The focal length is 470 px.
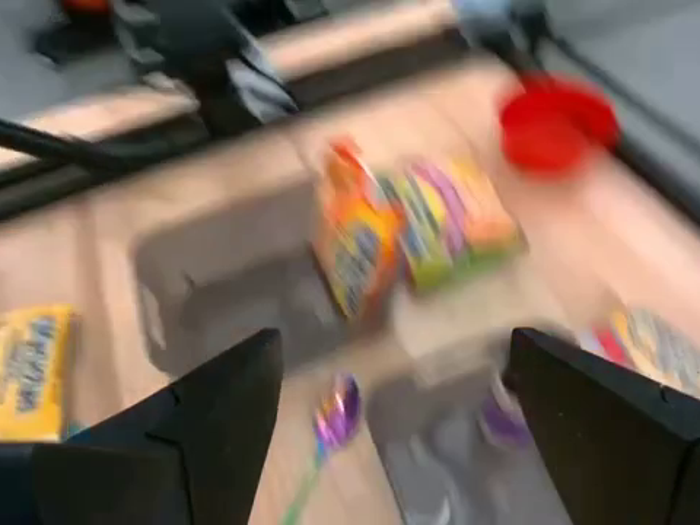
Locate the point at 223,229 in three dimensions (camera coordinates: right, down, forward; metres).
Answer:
(-0.131, -0.034, 0.491)

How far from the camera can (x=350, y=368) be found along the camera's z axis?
39.3 cm

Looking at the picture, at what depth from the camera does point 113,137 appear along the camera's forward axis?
1.815 feet

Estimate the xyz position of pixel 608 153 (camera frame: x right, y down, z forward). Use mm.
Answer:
(283, -119, 513)

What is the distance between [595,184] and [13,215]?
0.634 m

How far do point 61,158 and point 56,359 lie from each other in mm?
231

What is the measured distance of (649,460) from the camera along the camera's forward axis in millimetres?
64

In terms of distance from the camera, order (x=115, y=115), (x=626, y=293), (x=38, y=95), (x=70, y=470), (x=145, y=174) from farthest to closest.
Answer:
(x=38, y=95), (x=115, y=115), (x=145, y=174), (x=626, y=293), (x=70, y=470)

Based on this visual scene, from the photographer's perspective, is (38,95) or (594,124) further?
(38,95)

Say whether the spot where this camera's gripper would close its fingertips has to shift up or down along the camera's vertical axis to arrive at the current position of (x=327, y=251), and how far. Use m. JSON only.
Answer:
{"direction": "up", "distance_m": 0.028}

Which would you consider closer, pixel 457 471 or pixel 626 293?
pixel 457 471

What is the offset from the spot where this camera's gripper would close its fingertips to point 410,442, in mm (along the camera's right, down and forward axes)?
(35, 116, 244)

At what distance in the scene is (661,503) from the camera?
0.203 ft

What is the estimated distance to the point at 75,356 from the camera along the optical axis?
418 millimetres

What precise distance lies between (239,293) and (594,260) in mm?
332

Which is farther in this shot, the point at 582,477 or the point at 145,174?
the point at 145,174

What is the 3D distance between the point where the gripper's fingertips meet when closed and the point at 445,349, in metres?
0.301

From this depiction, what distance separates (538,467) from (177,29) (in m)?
0.502

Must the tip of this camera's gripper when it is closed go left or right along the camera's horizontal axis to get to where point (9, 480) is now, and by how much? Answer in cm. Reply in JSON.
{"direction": "left", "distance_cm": 3.6}

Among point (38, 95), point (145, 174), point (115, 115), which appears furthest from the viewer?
point (38, 95)

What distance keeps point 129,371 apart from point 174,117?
329 mm

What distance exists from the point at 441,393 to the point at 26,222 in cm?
48.0

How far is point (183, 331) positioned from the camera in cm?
42.5

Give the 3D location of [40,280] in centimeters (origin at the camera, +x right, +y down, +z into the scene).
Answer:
(-31.3, 1.8, 47.1)

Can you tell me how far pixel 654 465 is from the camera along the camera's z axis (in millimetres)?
63

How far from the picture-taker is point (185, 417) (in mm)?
64

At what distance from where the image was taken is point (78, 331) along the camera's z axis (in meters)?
0.433
